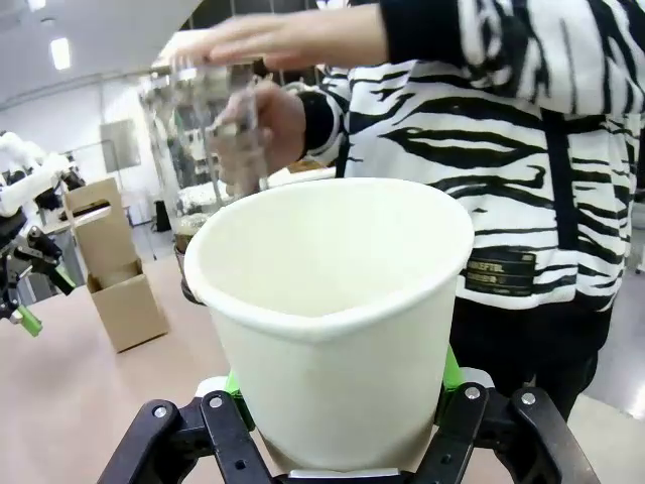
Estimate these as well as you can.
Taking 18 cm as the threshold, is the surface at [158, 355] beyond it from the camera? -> yes
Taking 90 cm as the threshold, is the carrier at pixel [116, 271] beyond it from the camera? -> no
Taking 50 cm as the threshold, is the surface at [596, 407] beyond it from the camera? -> yes
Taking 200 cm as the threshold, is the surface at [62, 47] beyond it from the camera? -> yes
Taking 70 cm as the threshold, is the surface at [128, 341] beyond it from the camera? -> no
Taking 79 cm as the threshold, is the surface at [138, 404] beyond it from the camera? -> no
